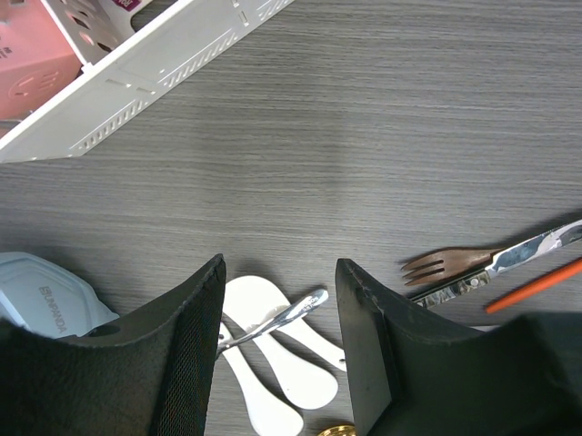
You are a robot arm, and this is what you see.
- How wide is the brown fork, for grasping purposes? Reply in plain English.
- The width across the brown fork works out to 22 mm.
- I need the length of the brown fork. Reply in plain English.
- The longest side of the brown fork is approximately 71 mm.
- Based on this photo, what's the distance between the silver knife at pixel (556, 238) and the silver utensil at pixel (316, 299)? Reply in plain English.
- Measured in 3D, the distance from the silver knife at pixel (556, 238) to the silver utensil at pixel (316, 299) is 188 mm.
